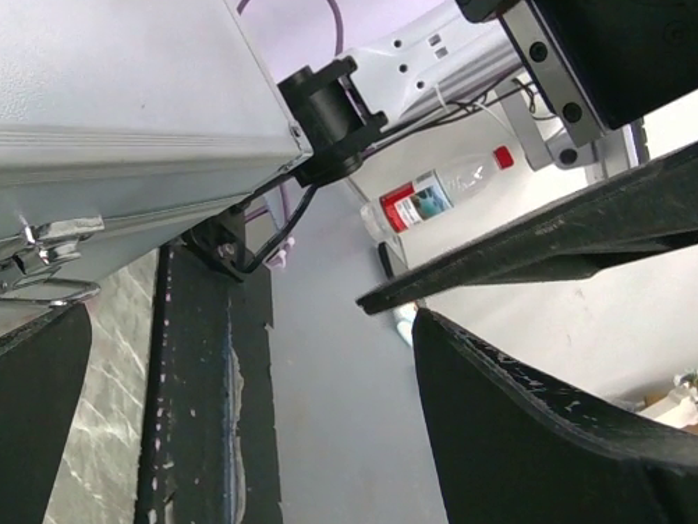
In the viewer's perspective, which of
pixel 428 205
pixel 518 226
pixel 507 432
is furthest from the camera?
pixel 428 205

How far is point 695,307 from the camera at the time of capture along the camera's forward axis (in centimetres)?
184.0

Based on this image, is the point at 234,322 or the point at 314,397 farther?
the point at 314,397

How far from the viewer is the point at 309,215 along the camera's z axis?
2.357 ft

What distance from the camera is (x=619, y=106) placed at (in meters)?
0.179

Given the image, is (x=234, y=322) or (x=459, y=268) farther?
(x=234, y=322)

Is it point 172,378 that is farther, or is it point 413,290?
point 172,378

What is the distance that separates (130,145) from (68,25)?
1.27 inches

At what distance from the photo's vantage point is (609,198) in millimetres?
125

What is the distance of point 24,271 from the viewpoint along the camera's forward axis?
140 mm

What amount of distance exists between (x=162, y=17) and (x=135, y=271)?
22.0 centimetres

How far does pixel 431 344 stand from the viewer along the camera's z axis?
0.134 metres

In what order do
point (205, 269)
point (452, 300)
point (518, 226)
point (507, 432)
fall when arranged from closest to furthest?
1. point (507, 432)
2. point (518, 226)
3. point (205, 269)
4. point (452, 300)

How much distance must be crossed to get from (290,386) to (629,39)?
14.85 inches

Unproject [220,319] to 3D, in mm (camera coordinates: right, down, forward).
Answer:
(-94, 42, 434)

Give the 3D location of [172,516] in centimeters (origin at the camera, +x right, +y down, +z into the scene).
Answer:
(-9.4, 13.5, 31.1)

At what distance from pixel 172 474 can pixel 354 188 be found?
679 millimetres

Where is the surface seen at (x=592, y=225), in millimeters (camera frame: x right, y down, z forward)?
(48, -7, 127)

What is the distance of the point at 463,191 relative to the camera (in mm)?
889

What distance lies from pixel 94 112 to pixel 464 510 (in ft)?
0.368

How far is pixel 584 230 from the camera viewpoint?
12.7 cm

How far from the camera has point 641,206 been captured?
12.5 cm

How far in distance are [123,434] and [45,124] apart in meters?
0.230
